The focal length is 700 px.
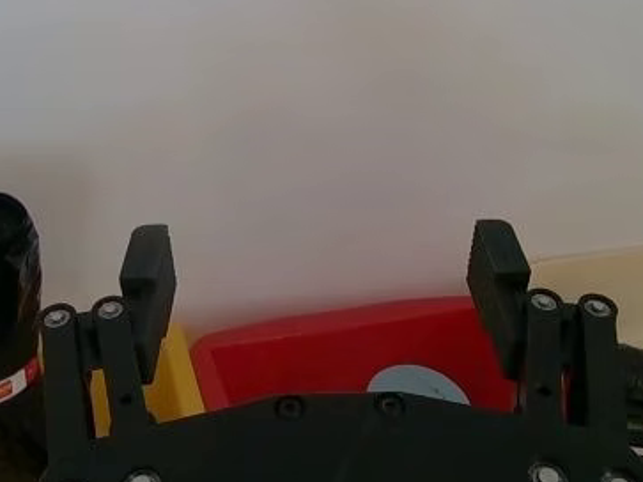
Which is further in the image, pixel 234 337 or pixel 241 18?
pixel 234 337

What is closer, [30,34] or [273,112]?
[30,34]

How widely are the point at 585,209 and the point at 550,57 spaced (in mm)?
117

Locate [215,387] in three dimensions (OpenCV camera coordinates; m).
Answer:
(-0.053, 0.071, 0.350)

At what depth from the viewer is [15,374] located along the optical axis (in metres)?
0.282

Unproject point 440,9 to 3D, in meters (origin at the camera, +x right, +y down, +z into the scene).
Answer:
(0.056, -0.110, 0.324)

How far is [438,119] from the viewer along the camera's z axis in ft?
1.174

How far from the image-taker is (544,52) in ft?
1.187

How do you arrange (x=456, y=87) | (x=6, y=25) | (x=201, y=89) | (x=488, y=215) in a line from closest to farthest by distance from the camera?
(x=6, y=25)
(x=201, y=89)
(x=456, y=87)
(x=488, y=215)

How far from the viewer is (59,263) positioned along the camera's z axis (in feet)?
1.046

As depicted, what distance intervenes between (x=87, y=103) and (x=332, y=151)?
119 mm

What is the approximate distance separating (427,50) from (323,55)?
0.181 ft

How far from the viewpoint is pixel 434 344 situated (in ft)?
1.394

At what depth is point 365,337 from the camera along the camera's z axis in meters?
0.403

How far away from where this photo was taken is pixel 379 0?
0.310 metres

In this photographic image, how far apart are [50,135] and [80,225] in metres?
0.046

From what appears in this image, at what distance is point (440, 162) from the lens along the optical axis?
37.3 centimetres

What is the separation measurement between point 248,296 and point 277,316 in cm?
2.5

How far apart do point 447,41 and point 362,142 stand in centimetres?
6.4

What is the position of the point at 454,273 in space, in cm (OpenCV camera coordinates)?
(7.9, 1.9, 42.2)

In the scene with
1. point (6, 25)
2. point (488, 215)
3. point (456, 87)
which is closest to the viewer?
point (6, 25)

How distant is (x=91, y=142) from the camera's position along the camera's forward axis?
0.292 metres

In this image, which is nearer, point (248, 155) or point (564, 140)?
point (248, 155)
